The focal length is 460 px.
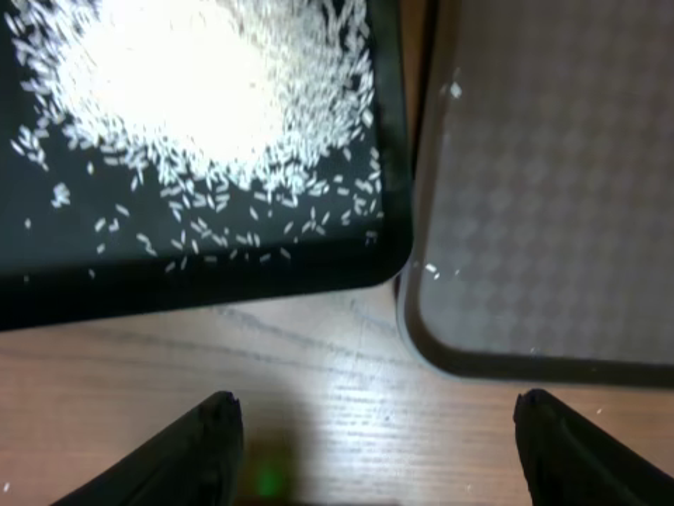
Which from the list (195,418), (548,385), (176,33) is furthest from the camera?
(548,385)

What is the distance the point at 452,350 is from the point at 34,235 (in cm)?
23.4

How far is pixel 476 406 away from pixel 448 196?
0.440ft

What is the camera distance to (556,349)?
26.9 centimetres

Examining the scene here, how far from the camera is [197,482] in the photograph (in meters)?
0.078

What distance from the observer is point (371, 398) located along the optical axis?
27.5 centimetres

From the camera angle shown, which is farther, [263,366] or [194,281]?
[263,366]

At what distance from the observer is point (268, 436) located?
27.9cm

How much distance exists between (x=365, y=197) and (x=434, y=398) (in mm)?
131

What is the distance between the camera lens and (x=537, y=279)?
25.8 cm

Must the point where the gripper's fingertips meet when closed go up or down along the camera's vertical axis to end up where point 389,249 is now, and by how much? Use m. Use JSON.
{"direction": "up", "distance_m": 0.036}

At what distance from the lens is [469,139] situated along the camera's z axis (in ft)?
0.780

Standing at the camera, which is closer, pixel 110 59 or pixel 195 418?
pixel 195 418

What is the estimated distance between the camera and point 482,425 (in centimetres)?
28.2

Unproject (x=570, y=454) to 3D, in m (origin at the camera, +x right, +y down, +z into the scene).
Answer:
(0.037, 0.032, 0.069)

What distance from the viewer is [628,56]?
0.751 ft

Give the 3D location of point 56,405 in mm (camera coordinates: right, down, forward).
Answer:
(-159, 87, 272)

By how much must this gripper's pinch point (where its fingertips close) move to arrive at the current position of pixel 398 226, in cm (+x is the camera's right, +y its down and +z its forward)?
(2.5, -4.8, 14.4)

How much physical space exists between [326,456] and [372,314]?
98 millimetres

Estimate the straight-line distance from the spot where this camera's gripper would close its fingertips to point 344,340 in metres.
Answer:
0.171

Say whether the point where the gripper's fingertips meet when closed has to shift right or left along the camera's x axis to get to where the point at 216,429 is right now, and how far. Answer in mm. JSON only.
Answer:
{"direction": "left", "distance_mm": 29}

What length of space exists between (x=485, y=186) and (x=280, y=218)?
112 mm

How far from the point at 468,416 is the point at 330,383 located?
9.0 centimetres

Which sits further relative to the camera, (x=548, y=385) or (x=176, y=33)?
(x=548, y=385)

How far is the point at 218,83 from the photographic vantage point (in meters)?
0.227

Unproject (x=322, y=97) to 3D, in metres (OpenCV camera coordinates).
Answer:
(-0.007, -0.078, 0.230)

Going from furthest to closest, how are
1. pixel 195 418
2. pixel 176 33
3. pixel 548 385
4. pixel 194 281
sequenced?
pixel 548 385
pixel 194 281
pixel 176 33
pixel 195 418
